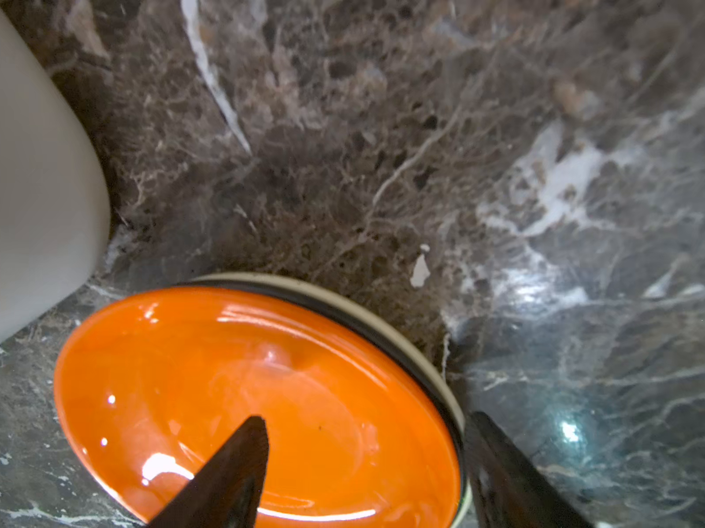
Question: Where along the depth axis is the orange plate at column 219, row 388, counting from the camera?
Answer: About 4.9in

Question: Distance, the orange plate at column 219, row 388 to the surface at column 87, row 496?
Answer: About 8.5in

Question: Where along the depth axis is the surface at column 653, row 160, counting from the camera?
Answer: About 2.9in

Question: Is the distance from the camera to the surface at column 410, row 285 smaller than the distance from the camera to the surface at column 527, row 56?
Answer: No

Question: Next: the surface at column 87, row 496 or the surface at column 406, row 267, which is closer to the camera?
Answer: The surface at column 406, row 267

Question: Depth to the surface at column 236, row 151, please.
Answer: About 3.9in

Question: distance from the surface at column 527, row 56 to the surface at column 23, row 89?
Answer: About 5.4in

